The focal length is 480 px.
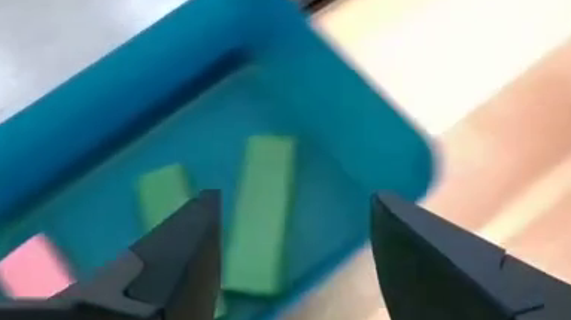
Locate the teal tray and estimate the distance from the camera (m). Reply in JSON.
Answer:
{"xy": [58, 155], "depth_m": 0.219}

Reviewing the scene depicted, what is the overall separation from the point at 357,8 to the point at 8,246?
0.749 ft

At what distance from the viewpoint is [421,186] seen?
19.3cm

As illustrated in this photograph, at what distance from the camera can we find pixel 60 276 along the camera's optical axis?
0.21m

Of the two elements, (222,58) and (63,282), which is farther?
(222,58)

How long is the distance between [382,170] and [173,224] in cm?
15.7

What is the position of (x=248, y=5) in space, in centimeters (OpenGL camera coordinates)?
(-1.8, 7.3, -22.1)

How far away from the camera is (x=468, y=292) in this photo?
0.228 feet

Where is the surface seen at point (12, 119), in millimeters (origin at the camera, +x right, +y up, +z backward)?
(-109, 16, -182)

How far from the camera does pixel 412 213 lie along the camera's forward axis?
0.307 ft

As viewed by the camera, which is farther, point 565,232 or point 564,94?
point 564,94

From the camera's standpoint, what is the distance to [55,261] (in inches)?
8.55

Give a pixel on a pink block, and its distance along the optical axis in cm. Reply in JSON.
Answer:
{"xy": [30, 265], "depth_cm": 21.5}

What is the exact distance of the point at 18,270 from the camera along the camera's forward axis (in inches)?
8.46

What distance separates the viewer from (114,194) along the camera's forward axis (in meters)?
0.24

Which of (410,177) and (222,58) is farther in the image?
(222,58)

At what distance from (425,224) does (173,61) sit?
168 mm

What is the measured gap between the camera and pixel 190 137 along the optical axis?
25.1cm
